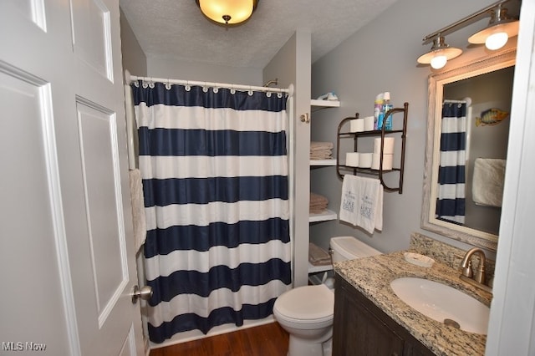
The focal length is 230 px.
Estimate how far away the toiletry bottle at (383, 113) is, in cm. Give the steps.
Endpoints: (385, 92), (385, 130)
Actual size ≈ 24.6 cm
Size in the image = 130 − 92 = 38 px
Distance from the camera = focal length × actual size / size in the image = 230 × 24.6 / 38 = 148.9 cm
